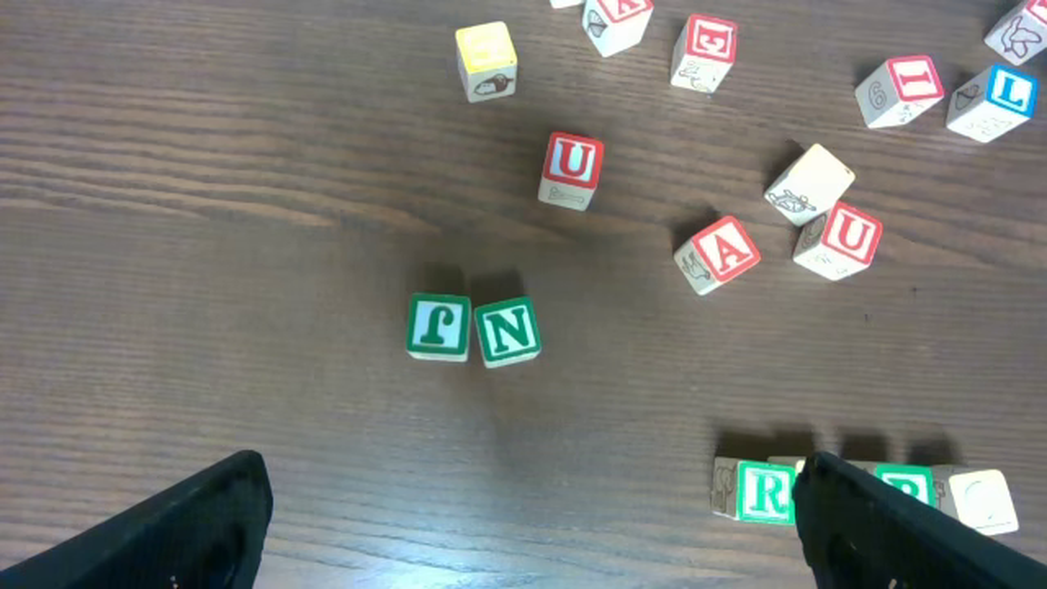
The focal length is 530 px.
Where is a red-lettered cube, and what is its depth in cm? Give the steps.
Position in the image: (717, 254)
Opposite edges: (686, 275), (747, 236)
Apparent size = sqrt((747 - 686)^2 + (275 - 236)^2) = 72 px
Real size ≈ 3.8 cm
Distance = focal length * real size / apparent size = 530 * 3.8 / 72 = 28.0 cm
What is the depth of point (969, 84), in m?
0.339
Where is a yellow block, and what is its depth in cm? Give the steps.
Position in the image: (485, 43)
Opposite edges: (461, 52), (510, 42)
Apparent size = sqrt((510 - 461)^2 + (52 - 42)^2) = 50 px
Real size ≈ 2.9 cm
Distance = focal length * real size / apparent size = 530 * 2.9 / 50 = 30.7 cm
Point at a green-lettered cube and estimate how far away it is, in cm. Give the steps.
Position in the image: (437, 321)
Opposite edges: (436, 358), (441, 295)
Apparent size = sqrt((441 - 436)^2 + (358 - 295)^2) = 63 px
Real size ≈ 3.2 cm
Distance = focal length * real size / apparent size = 530 * 3.2 / 63 = 26.9 cm
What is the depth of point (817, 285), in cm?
31.8
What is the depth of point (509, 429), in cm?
28.6
